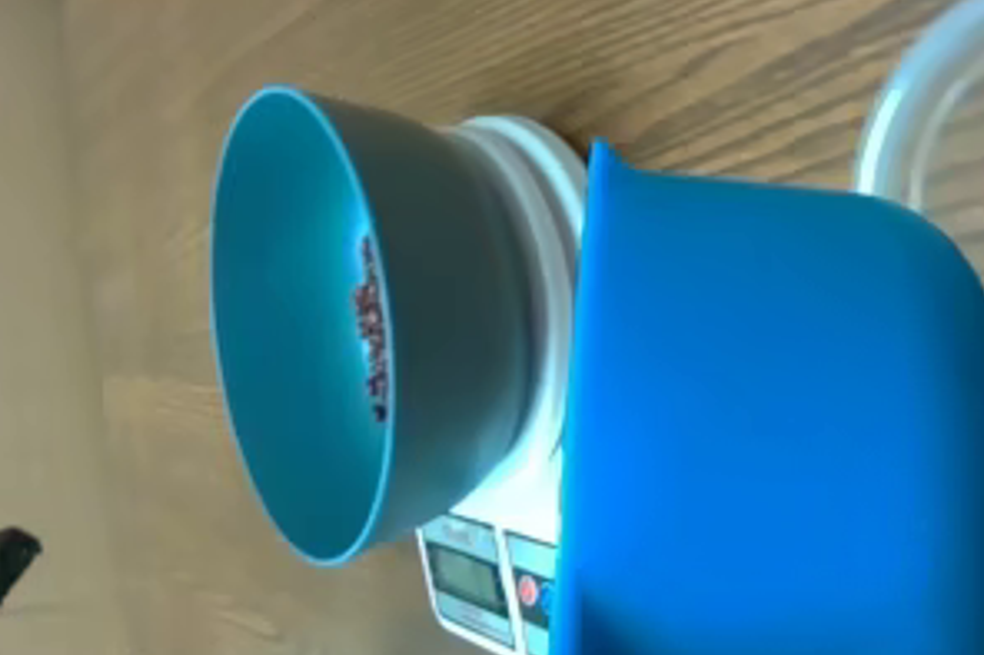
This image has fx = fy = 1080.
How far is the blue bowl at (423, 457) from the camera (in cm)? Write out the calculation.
Physical span ≈ 13.7 cm
Opposite edges: (372, 111), (372, 543)
Apparent span = 543 − 111 = 432 px
Distance from the camera = focal length × physical span / apparent span = 1080 × 13.7 / 432 = 34.2 cm
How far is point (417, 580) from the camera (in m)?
0.556
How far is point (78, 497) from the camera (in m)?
1.100
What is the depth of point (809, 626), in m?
0.098
